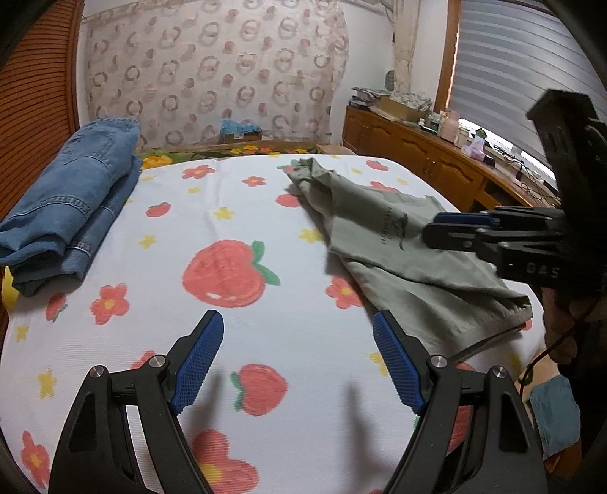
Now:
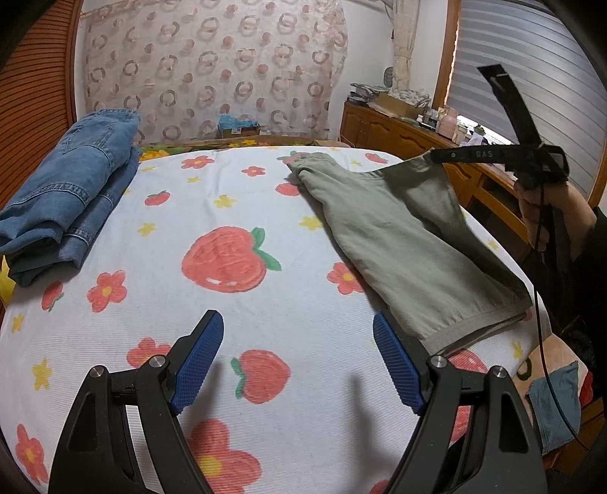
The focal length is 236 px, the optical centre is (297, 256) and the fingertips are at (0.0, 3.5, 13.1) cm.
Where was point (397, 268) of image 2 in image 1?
[396, 282]
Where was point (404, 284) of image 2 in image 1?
[402, 299]
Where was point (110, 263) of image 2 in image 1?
[112, 276]
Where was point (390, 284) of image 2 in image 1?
[389, 298]
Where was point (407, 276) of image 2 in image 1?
[406, 290]
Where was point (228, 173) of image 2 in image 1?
[229, 184]
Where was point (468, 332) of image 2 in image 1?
[465, 346]
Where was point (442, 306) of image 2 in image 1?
[440, 319]
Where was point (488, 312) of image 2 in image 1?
[486, 324]
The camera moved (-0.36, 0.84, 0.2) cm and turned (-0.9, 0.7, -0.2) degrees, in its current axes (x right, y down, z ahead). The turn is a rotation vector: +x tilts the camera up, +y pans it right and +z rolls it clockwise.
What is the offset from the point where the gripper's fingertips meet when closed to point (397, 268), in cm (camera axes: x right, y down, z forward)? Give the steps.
Same point in image 1: (396, 282)
Lens distortion: small
With the camera's turn undone = (396, 282) rotated by (0.9, -0.7, 0.2) degrees = (392, 278)
Shift in y = 278 - 268 = 10 px
Pixels from centre = 278 - 256 = 22 px
Depth = (focal length * move down - pixels from centre * move ahead) / shift = (236 * 0.84 - 22 * 0.2) / 10 = (198.24 - 4.4) / 10 = 193.84 / 10 = 19.4 cm
Right of the camera ~ 8.7 cm
Down from the camera ~ 1.1 cm
From the fingertips = (right, down, depth) - fingertips = (8.7, 1.1, 19.4) - (0.0, 3.5, 13.1) = (8.7, -2.4, 6.3) cm
Between the fingers? no
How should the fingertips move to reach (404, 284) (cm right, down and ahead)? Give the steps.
Same point in image 1: (402, 299)
Lens distortion: small
With the camera's turn undone = (402, 299) rotated by (0.9, -0.7, 0.2) degrees = (398, 295)
Shift in y = 295 - 284 = 11 px
Pixels from centre = 295 - 256 = 39 px
Depth = (focal length * move down - pixels from centre * move ahead) / shift = (236 * 0.84 - 39 * 0.2) / 11 = (198.24 - 7.8) / 11 = 190.44 / 11 = 17.3 cm
Right of the camera ~ 8.5 cm
Down from the camera ~ 2.3 cm
From the fingertips = (right, down, depth) - fingertips = (8.5, 2.3, 17.3) - (0.0, 3.5, 13.1) = (8.5, -1.2, 4.2) cm
Between the fingers? no
